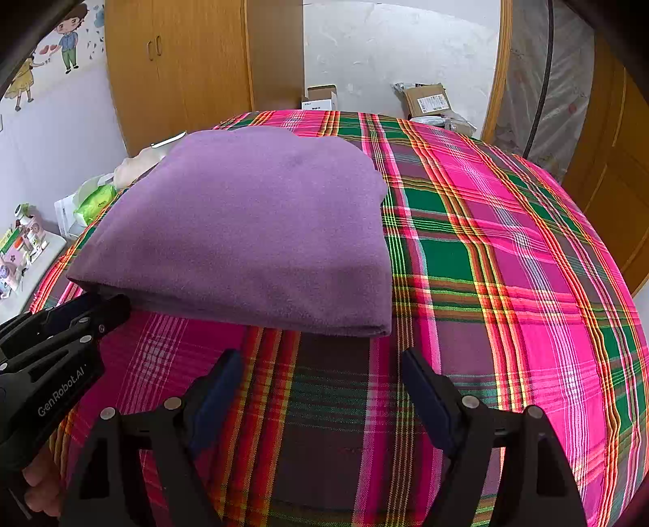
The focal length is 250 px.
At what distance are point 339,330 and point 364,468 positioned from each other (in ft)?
0.228

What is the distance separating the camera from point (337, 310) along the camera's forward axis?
4.65 inches

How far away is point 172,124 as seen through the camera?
74.2 cm

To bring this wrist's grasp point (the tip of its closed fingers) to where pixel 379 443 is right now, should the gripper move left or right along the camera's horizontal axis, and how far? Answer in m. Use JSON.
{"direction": "right", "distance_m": 0.025}

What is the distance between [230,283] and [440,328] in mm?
117

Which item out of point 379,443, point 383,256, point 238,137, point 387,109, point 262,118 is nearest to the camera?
point 379,443

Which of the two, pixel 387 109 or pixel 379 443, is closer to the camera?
pixel 379 443

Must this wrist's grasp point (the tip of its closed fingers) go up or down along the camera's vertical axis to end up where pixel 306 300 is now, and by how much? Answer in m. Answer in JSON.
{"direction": "up", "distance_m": 0.029}

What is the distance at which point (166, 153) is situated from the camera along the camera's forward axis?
426 mm

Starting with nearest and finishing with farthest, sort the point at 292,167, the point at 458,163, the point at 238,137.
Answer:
the point at 292,167 < the point at 238,137 < the point at 458,163

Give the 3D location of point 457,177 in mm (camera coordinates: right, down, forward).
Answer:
(165, -130, 250)

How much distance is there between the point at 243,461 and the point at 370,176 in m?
0.187

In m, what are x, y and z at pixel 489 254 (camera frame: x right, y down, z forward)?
(0.134, -0.024, 0.167)

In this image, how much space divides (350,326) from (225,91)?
36.45 inches

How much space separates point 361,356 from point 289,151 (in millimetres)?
170

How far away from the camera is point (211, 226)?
0.415 ft

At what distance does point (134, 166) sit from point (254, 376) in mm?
684

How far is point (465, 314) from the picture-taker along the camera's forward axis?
134mm

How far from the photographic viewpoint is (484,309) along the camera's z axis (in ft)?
0.445

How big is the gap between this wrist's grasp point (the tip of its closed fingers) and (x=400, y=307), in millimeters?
51

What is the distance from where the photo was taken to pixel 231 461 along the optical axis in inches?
3.54

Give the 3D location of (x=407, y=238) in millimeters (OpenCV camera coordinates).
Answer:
(64, -34, 176)

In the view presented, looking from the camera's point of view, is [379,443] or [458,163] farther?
[458,163]

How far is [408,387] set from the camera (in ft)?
0.336

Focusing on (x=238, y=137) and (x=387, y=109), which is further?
(x=387, y=109)

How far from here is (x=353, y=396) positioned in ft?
0.364

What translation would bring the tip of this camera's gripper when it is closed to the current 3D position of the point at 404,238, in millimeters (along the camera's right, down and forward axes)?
(60, -71, 47)
